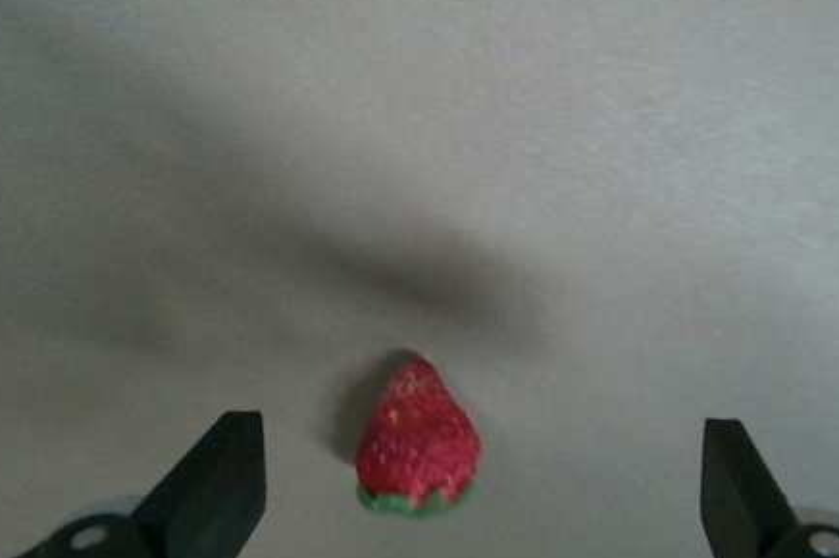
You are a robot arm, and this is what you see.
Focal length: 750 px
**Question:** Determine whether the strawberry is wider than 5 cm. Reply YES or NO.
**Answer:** NO

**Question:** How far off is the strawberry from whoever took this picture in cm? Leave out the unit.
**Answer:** 16.2

